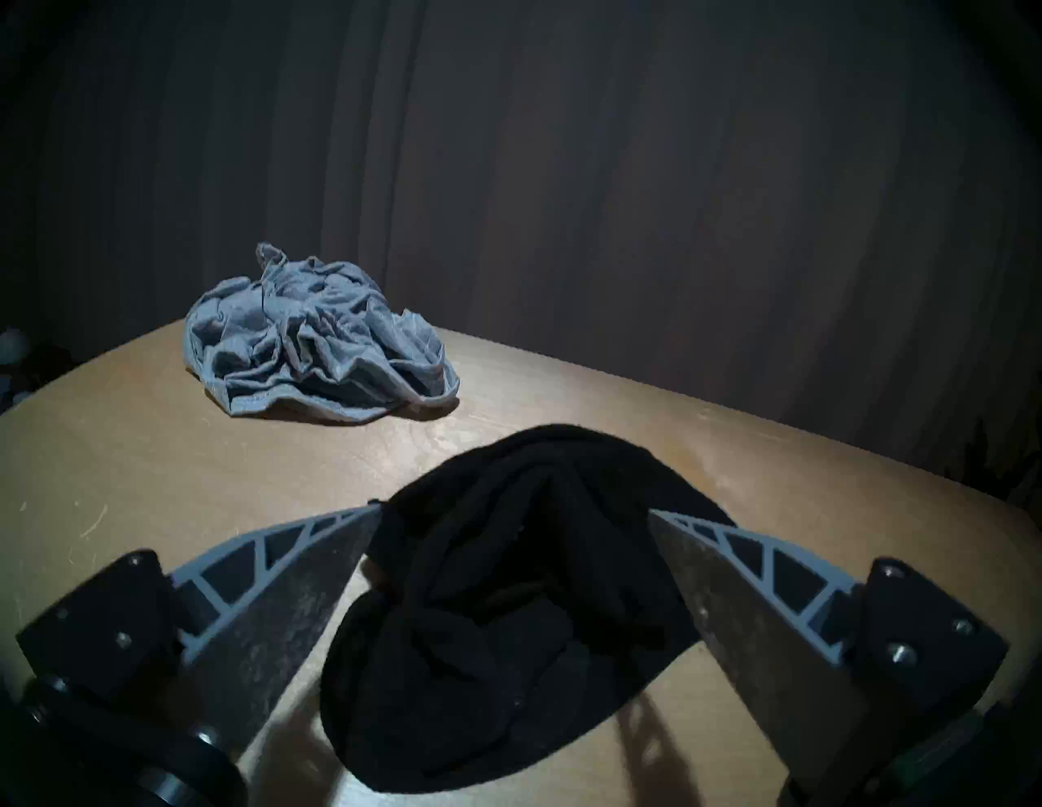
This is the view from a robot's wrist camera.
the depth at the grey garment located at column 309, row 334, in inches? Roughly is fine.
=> Roughly 9 inches from the viewpoint.
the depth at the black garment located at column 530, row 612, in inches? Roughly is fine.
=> Roughly 5 inches from the viewpoint.
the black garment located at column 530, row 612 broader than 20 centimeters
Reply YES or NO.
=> NO.
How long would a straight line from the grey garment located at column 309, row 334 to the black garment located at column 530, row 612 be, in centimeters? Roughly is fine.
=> Approximately 19 centimeters.
